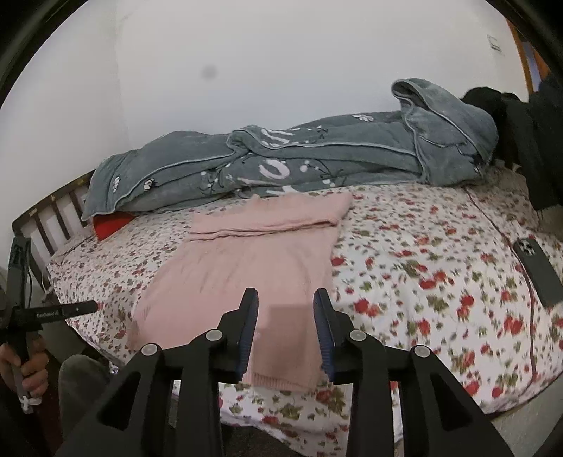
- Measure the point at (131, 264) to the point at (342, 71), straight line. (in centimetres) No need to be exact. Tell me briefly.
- Best guess: 105 cm.
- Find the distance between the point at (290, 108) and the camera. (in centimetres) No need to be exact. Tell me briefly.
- Looks like 84 cm.
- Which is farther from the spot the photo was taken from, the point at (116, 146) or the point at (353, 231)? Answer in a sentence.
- The farther one is the point at (116, 146).
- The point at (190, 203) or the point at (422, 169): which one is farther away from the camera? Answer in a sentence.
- I think the point at (190, 203).
